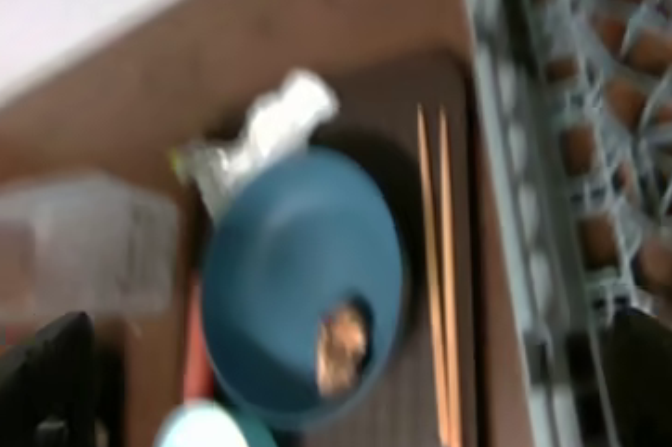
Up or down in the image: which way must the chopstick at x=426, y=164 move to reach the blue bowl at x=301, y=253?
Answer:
down
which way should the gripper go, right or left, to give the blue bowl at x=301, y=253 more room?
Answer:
right
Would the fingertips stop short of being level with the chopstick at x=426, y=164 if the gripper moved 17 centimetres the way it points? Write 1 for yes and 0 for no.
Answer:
1
